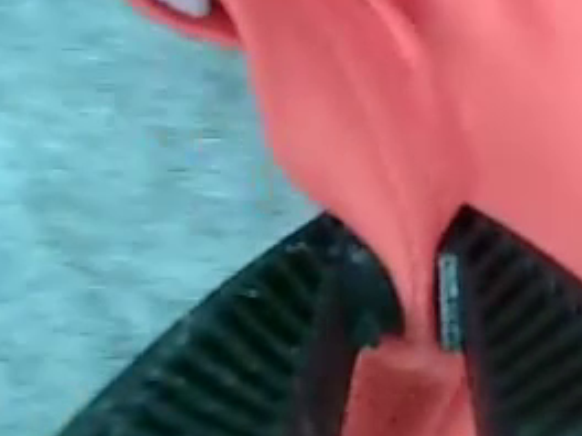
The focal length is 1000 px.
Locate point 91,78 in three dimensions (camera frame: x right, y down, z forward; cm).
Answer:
(-3.5, -2.5, 18.3)

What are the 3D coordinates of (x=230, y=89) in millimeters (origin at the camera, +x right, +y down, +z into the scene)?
(-11, -22, 176)

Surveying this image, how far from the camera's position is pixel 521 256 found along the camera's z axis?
12.1cm

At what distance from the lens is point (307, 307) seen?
4.56 inches

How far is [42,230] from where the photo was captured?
0.685ft

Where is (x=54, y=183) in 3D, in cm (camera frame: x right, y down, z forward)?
(-4.5, -0.7, 20.0)

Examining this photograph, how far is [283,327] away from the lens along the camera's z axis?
113 mm

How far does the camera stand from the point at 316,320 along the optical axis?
114mm

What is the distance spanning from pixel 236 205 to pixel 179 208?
0.012 metres

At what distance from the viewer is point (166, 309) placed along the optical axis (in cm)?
21.4

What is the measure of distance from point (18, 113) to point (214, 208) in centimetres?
3.9

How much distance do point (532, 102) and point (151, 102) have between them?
0.069 m

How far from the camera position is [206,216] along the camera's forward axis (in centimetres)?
19.6

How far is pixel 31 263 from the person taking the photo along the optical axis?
21.5 cm

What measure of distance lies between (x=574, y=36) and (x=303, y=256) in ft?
0.191

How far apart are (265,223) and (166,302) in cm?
3.3

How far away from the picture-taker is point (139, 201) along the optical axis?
0.198 meters
